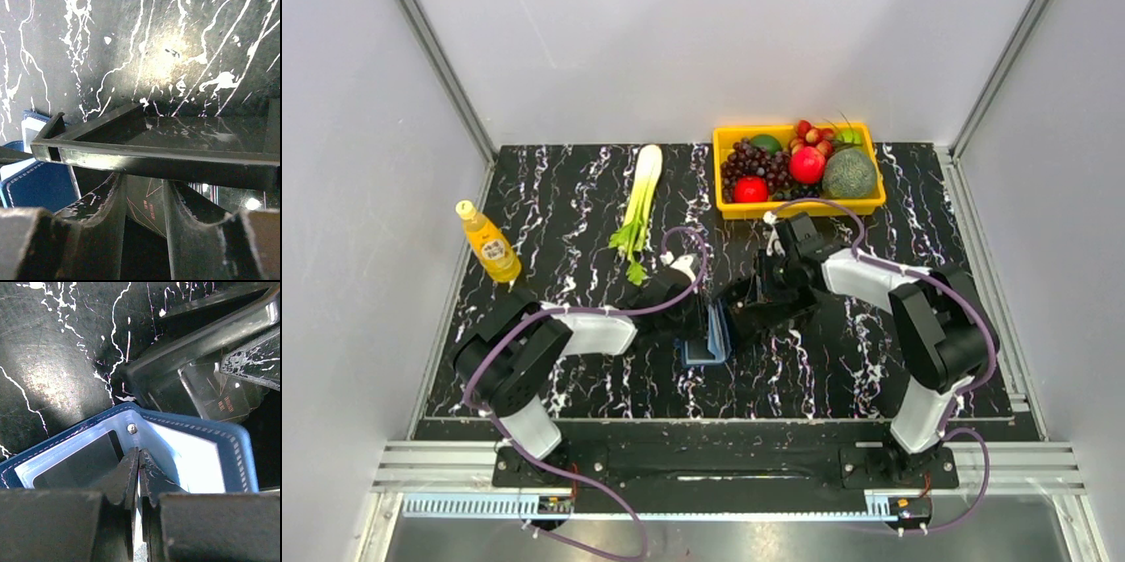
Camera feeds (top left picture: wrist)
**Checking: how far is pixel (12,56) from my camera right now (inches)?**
Close to 8.3 inches.

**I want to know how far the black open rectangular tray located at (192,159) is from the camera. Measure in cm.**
Roughly 7.3 centimeters.

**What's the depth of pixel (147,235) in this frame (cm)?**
17.8 centimeters from the camera.

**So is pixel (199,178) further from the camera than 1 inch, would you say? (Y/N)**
Y

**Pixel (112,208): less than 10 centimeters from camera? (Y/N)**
Y

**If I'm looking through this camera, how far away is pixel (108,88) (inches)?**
The depth is 6.8 inches.

